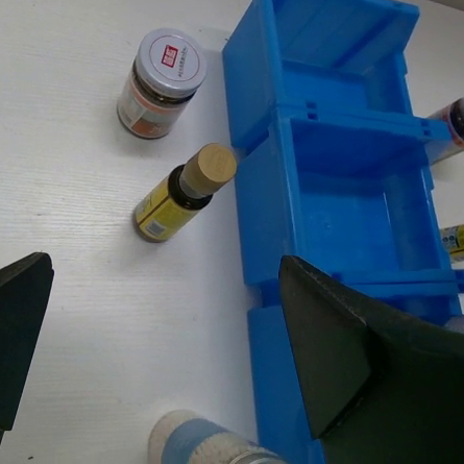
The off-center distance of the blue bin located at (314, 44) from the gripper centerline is seven inches to the right.
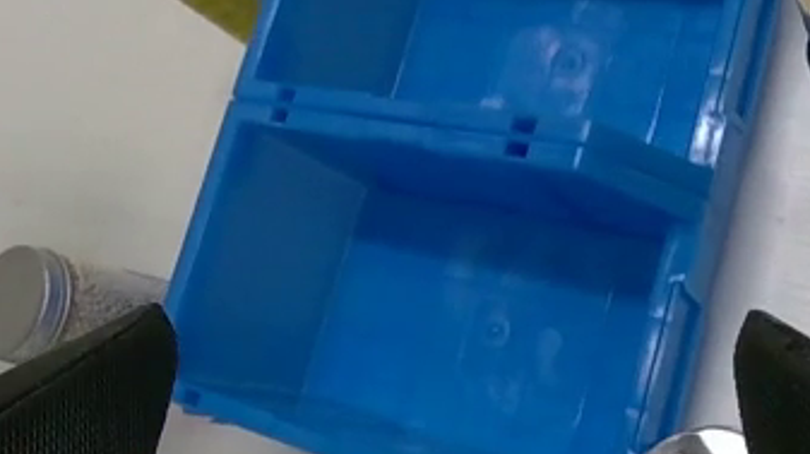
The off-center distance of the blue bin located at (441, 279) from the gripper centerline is one inch to the left.
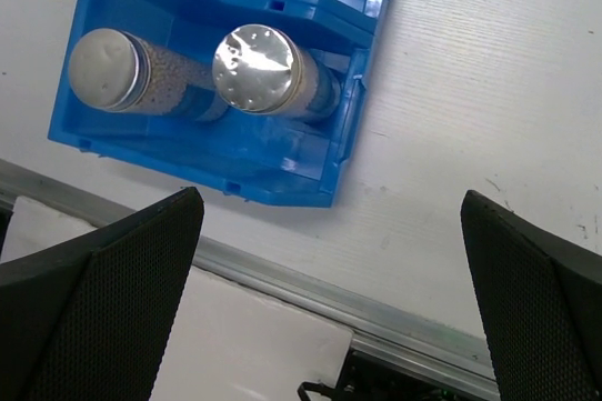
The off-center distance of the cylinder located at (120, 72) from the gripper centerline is six inches to the left.
